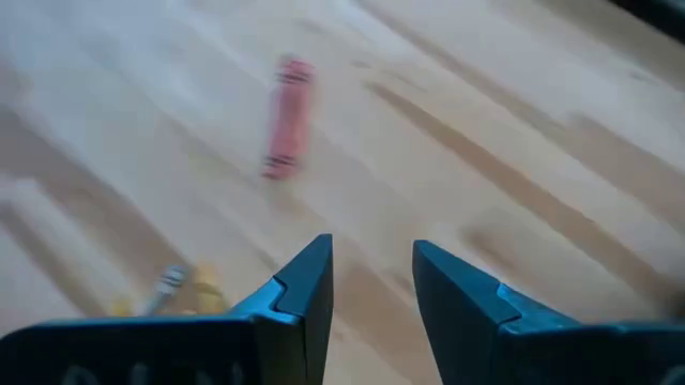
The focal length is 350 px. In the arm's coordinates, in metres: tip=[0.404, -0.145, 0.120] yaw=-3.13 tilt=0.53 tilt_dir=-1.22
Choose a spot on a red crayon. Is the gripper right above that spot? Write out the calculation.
Red crayon: at (289, 129)
Where the gripper would land: (401, 245)
Gap right in the picture ≈ -0.077 m
Gap up in the picture ≈ 0.082 m
Picture right, in the arm's axes = (cos(yaw), sin(yaw)) = (cos(-3.13), sin(-3.13)) = (-1.000, -0.012)
Picture up, in the arm's axes = (-sin(yaw), cos(yaw)) = (0.012, -1.000)
Move = gap right * picture right + gap up * picture up = -0.077 * (-1.000, -0.012) + 0.082 * (0.012, -1.000) = (0.078, -0.081) m
Goal = tip + move = (0.404, -0.145) + (0.078, -0.081) = (0.482, -0.226) m
Length of the move = sqrt(0.078^2 + (-0.081)^2) = 0.112 m
Lined up (within 0.02 m)? 0.112 >= 0.02, so no
